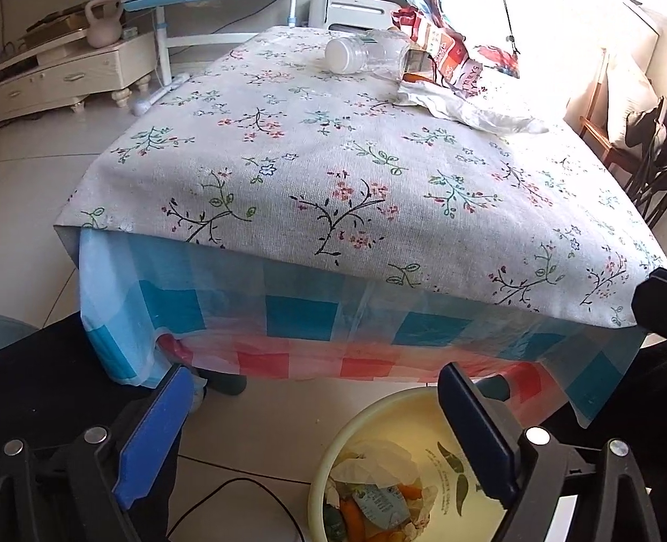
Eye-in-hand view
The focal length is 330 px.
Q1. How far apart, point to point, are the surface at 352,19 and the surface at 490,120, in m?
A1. That's roughly 1.082 meters.

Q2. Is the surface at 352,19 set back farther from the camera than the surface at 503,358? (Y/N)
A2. Y

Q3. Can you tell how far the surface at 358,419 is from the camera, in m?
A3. The camera is 0.264 meters from the surface at 358,419.

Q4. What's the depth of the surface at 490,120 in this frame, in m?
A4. I'd estimate 0.266 meters.

